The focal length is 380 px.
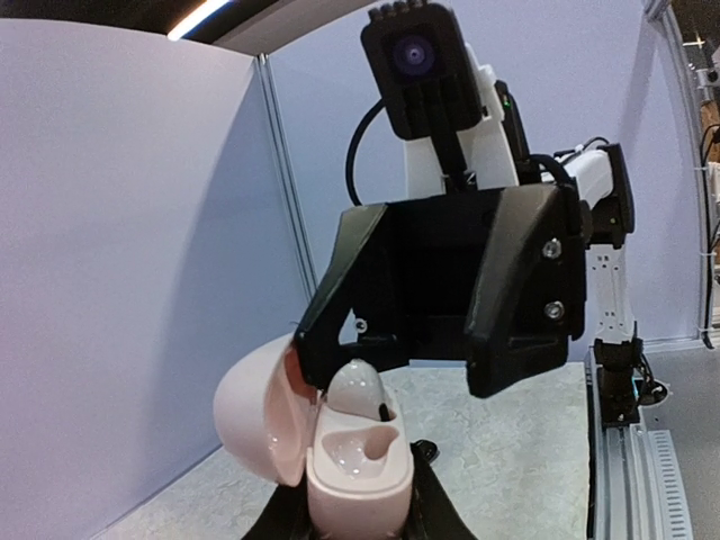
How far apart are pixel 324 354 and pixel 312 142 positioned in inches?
38.87

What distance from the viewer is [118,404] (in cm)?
57.5

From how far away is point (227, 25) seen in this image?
203.5 centimetres

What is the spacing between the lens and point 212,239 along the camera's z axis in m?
0.826

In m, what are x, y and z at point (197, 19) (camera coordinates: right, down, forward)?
(-0.936, -1.436, 1.796)

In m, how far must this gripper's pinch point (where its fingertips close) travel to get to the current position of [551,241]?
0.088

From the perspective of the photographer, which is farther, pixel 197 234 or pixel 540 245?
pixel 197 234

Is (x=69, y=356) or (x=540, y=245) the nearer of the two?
(x=540, y=245)

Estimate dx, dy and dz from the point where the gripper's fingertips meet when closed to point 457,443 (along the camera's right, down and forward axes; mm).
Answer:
(173, 258, 507)

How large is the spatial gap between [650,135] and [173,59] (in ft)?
3.521

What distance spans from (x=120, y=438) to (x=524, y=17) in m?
1.184

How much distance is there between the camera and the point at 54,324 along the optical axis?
0.497 meters

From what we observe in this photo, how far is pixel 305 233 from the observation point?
1.091 metres

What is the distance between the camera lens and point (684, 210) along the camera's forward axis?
0.602 m

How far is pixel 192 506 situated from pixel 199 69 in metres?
0.952

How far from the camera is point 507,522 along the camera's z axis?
1.303ft

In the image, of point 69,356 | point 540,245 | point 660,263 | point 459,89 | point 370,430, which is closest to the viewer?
point 370,430

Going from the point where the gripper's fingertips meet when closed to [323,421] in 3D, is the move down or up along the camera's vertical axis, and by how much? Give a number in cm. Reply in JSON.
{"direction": "up", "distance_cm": 1.9}

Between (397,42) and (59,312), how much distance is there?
2.175 feet

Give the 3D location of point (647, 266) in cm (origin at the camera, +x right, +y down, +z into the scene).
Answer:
(63.4, 0.3, 67.2)

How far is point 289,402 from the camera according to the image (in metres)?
0.076

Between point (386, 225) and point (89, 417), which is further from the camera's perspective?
point (89, 417)

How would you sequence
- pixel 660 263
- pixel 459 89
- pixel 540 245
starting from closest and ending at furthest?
1. pixel 540 245
2. pixel 459 89
3. pixel 660 263

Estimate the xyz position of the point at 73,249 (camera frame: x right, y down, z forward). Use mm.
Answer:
(-493, -27, 541)

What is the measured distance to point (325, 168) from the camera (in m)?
1.008

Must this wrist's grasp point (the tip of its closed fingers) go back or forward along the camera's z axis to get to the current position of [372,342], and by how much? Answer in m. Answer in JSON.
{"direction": "forward", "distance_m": 0.051}

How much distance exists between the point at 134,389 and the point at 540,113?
3.259ft
